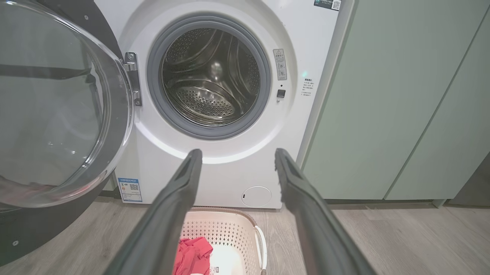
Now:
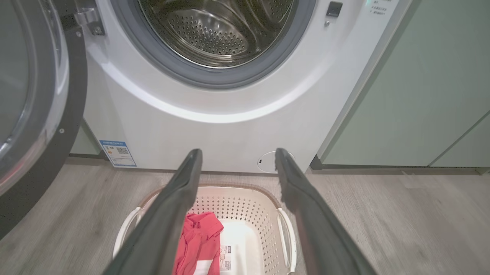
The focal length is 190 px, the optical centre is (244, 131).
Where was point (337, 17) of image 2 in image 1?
[283, 98]
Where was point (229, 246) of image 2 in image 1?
[217, 267]
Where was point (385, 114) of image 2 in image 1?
[331, 156]
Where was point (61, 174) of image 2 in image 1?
hidden
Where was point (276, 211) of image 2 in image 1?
[254, 229]
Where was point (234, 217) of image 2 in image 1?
[222, 242]
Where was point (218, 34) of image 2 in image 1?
[212, 102]
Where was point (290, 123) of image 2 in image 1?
[263, 163]
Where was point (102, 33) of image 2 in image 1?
[140, 105]
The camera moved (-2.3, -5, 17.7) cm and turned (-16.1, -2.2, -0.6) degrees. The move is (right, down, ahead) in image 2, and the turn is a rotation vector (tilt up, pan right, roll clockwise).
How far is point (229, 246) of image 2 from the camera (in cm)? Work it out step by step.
In image 1: (217, 267)
Lens distortion: small
With the camera's turn undone = (217, 267) rotated by (16.1, 2.2, 0.6) degrees = (227, 198)
Disparity in y = 198 - 246 = -48 px
Pixels from centre = 198 - 131 = 67 px
Depth = (focal length * move down - pixels from centre * move ahead) / disparity = (190 * (-5) - 67 * 17.7) / (-48) = (-950 - 1185.9) / (-48) = -2135.9 / (-48) = 44.5 cm
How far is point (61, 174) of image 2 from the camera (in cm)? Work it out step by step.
In image 1: hidden, so can't triangulate
Estimated depth ≈ 56.2 cm
